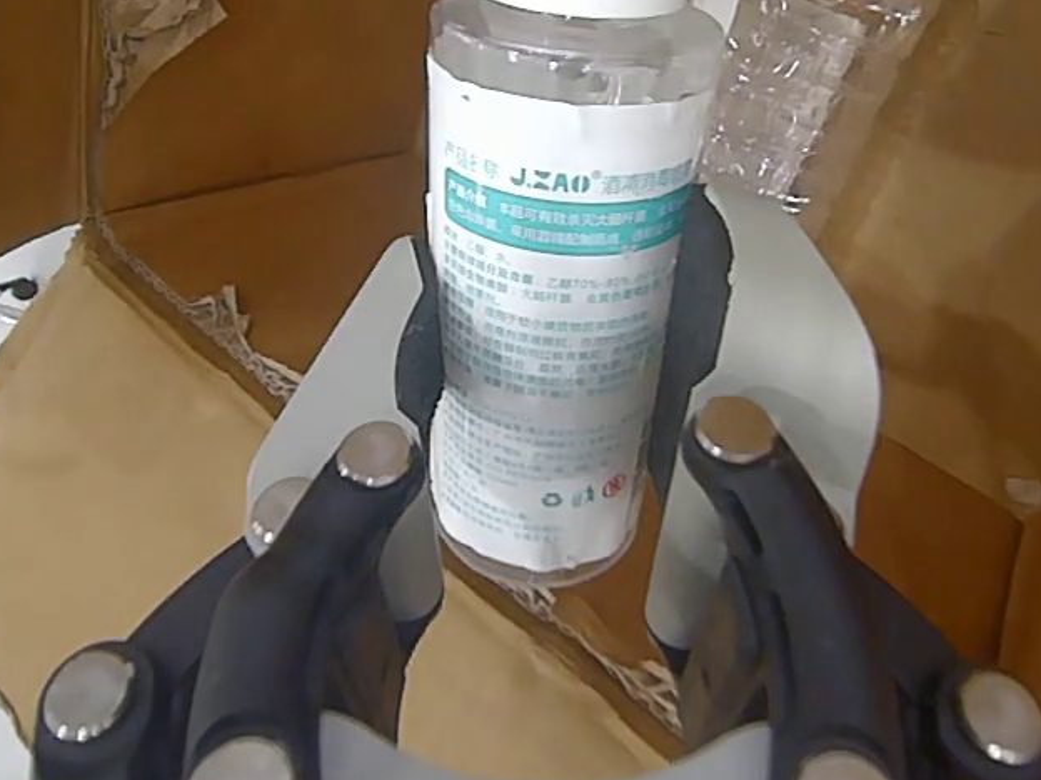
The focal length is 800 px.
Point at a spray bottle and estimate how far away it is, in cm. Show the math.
Position in the image: (569, 112)
Edge pixels: (428, 35), (718, 83)
Apparent size = √((718 - 428)² + (83 - 35)²) = 294 px
Actual size ≈ 3.7 cm
Depth = focal length · actual size / apparent size = 800 · 3.7 / 294 = 10.1 cm
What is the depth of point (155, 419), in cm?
23.1
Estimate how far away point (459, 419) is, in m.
0.129
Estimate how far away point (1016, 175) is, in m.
0.238
